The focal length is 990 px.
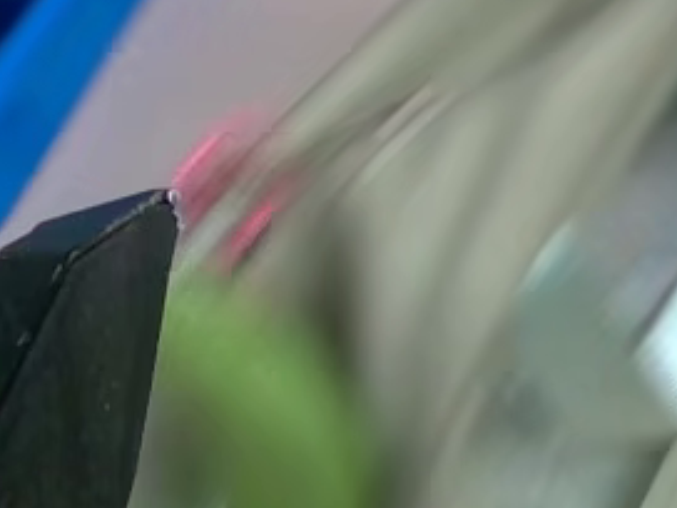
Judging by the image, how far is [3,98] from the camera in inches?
16.42

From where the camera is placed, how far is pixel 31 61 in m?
0.430

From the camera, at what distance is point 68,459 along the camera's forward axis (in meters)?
0.077

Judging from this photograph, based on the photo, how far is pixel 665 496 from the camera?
0.910 ft
